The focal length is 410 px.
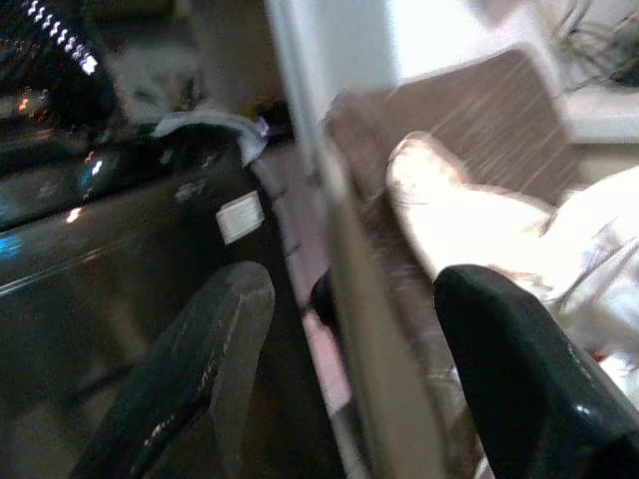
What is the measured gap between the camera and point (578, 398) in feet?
0.188

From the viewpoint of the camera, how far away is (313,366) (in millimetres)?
750

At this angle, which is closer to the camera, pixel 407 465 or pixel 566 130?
pixel 566 130

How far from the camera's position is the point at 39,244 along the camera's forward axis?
40.6 centimetres

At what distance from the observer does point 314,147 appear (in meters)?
0.584

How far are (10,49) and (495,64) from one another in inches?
27.33

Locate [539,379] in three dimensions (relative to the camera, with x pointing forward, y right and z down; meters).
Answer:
(0.062, 0.033, 0.021)

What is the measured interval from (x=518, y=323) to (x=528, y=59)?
54.6 centimetres

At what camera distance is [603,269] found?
291 mm

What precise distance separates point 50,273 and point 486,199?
439 millimetres

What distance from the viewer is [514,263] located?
0.338 meters

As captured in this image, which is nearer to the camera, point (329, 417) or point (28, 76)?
point (28, 76)

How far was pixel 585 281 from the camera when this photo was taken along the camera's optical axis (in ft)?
0.971

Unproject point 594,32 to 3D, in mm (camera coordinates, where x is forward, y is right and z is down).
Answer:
(659, 446, -346)

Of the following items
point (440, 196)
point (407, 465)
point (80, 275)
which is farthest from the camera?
point (407, 465)

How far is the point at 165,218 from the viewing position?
0.485 m

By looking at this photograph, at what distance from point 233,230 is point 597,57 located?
0.656m

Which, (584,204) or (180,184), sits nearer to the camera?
(584,204)

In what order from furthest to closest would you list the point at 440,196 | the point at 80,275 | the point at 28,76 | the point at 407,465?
the point at 407,465 > the point at 28,76 > the point at 80,275 > the point at 440,196

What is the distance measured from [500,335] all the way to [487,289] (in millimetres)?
11

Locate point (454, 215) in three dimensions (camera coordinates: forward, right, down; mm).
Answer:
(338, 110, -22)

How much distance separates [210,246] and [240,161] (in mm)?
123

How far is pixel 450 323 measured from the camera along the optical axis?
0.098 meters
